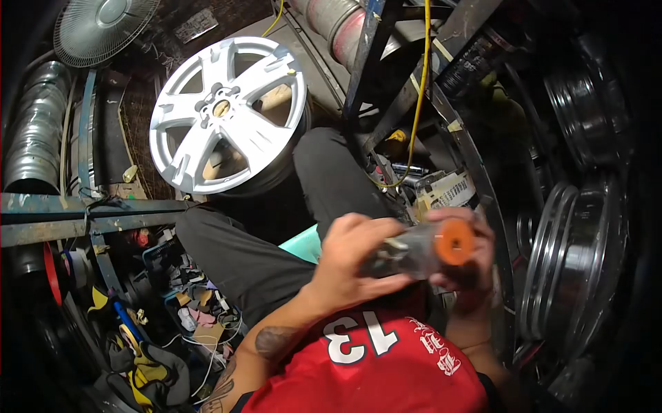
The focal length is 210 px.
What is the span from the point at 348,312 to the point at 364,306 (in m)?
0.03

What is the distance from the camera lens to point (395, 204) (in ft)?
3.16

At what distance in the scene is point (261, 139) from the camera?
456 millimetres

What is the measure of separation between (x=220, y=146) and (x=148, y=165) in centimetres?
45.4

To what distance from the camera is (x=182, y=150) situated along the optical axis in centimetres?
46.3

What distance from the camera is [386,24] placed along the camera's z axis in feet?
0.95

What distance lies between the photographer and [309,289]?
274 millimetres

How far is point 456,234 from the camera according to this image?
0.14 meters

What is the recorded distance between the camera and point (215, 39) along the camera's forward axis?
90.6 cm

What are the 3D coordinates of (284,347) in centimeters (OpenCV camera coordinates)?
(-6.5, 25.1, 30.0)

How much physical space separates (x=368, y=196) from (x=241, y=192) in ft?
1.31

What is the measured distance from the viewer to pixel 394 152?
85.5cm

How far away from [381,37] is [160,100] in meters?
0.67

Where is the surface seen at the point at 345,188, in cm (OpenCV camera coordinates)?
(4.7, -3.0, 41.9)

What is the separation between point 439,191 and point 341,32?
25.04 inches

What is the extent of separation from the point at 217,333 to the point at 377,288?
2.886 feet

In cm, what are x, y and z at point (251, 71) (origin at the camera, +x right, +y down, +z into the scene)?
(-19.2, -35.9, 47.5)

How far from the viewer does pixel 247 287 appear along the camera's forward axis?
398 millimetres
